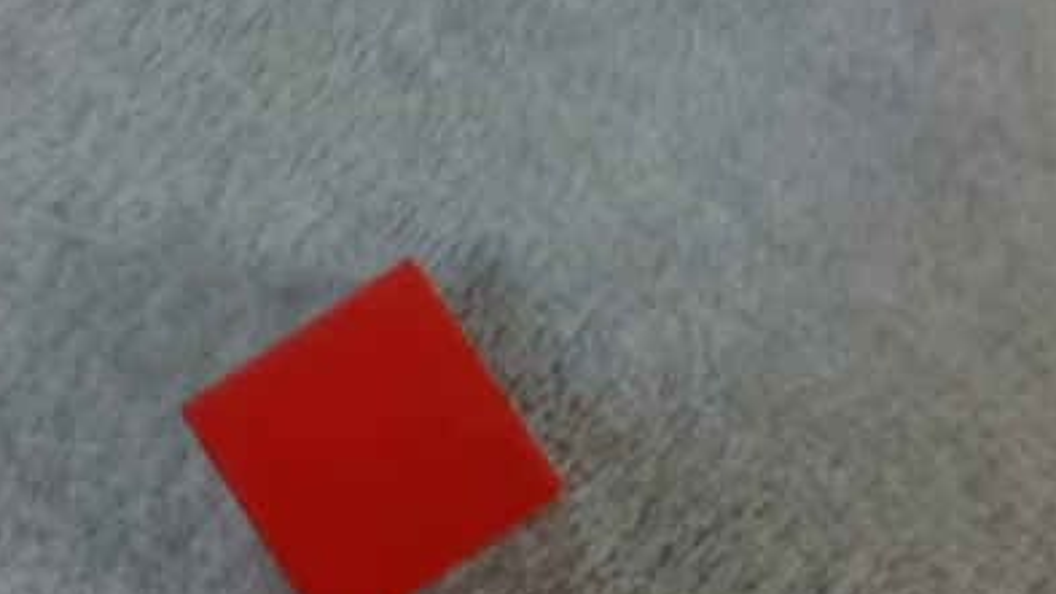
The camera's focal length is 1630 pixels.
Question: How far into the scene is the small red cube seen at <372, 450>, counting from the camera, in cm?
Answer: The small red cube seen at <372, 450> sits 23.1 cm from the camera.

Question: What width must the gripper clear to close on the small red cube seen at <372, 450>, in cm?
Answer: A grasp on the small red cube seen at <372, 450> requires a jaw opening of about 3.9 cm.

